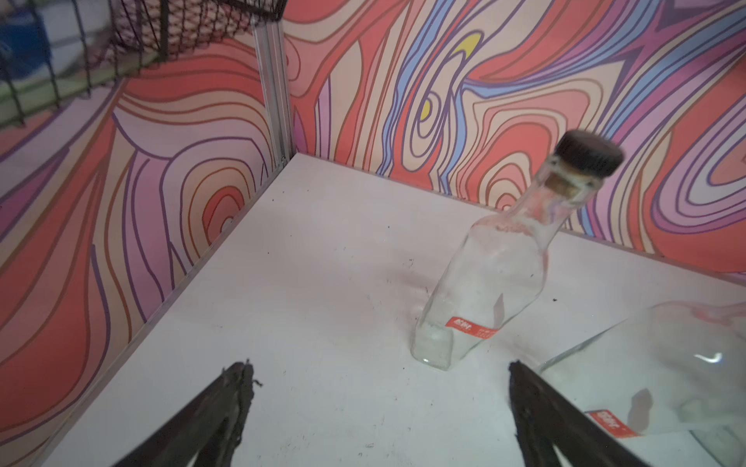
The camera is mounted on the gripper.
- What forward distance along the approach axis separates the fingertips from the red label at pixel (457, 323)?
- 0.105 meters.
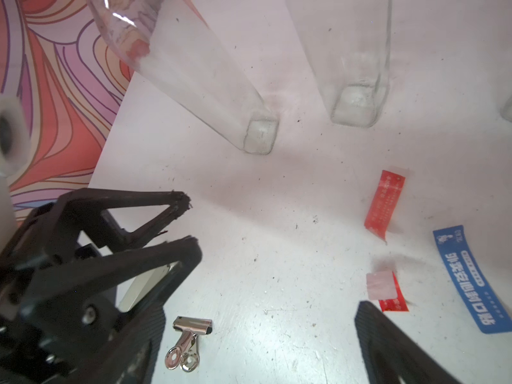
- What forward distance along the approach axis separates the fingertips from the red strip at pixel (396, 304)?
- 0.070 meters.
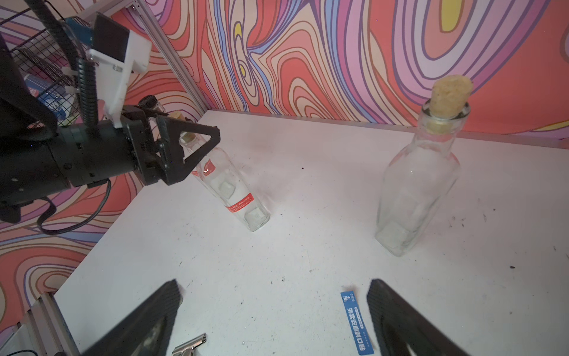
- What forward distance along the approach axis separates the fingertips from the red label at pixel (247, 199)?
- 0.257 meters.
